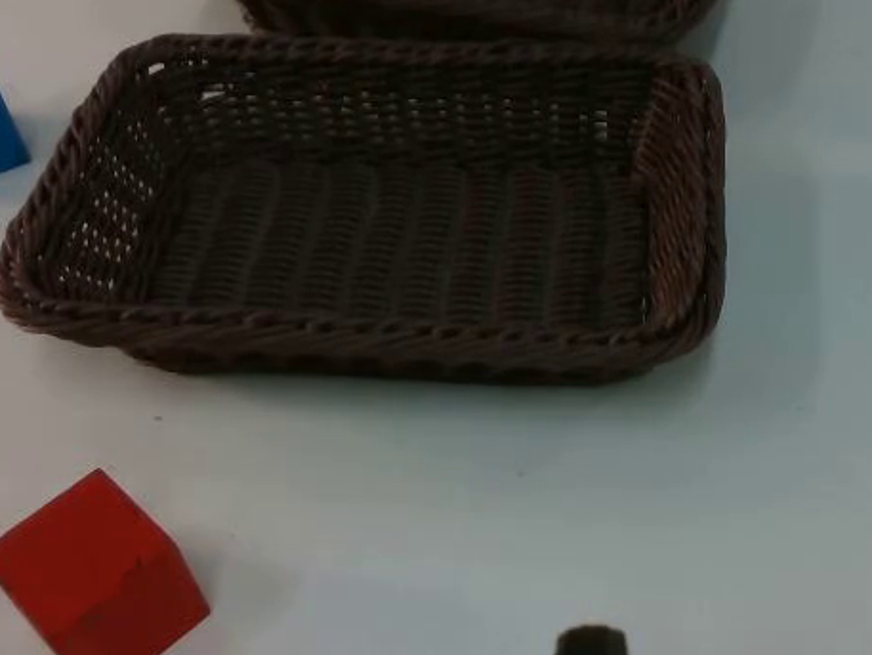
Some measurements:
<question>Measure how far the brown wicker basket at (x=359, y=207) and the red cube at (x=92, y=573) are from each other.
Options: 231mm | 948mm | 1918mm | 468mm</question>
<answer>231mm</answer>
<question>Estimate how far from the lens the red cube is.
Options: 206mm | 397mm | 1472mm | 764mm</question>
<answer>397mm</answer>
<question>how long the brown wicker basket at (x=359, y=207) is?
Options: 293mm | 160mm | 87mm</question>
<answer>293mm</answer>
